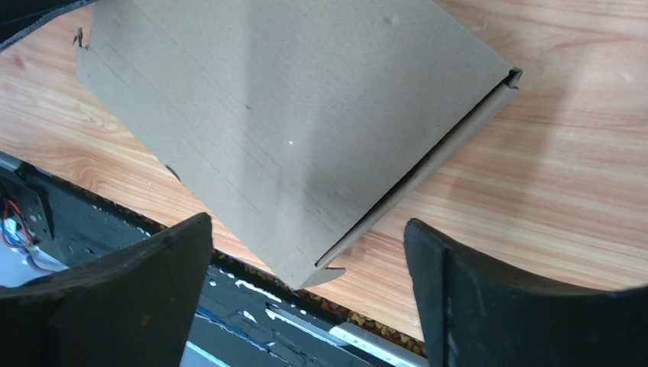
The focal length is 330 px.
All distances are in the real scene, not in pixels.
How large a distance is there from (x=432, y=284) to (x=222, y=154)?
12.8cm

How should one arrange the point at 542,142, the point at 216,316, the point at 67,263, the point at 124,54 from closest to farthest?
the point at 542,142, the point at 124,54, the point at 216,316, the point at 67,263

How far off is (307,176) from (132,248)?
0.086m

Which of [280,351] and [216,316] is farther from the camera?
[216,316]

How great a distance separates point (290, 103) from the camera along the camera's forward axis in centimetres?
15.6

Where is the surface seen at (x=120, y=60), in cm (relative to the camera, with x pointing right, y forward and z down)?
(-11.7, 19.0, -7.1)

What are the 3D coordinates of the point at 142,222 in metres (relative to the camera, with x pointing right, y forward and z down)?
(-0.175, 0.320, 0.041)

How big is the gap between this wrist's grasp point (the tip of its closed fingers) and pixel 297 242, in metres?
0.038

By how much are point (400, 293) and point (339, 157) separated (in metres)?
0.106

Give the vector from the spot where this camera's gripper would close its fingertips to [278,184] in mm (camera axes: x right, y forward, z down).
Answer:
(-16, 25, -16)

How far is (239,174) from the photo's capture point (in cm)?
18.3

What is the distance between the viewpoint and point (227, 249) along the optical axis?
0.267 meters

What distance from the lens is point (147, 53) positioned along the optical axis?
0.181m

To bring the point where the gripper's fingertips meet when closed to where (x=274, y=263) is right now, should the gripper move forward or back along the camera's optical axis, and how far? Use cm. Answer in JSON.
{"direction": "forward", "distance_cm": 4.7}

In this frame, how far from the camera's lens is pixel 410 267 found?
13.7 cm

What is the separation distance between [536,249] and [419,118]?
0.094 metres

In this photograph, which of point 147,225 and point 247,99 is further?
point 147,225

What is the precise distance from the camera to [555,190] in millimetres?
149

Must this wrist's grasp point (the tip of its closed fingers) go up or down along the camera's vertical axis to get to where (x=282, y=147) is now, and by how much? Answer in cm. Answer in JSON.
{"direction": "up", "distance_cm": 3.5}

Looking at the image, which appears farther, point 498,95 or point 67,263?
point 67,263

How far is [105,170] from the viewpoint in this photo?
0.305m

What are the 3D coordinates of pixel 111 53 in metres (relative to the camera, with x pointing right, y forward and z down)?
(-0.124, 0.192, -0.075)

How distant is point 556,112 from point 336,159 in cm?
9.6

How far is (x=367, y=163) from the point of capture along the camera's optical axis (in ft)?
0.491

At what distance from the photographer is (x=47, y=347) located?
0.062 metres

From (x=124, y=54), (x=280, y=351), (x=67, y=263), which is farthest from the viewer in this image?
(x=67, y=263)

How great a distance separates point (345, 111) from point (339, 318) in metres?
0.171
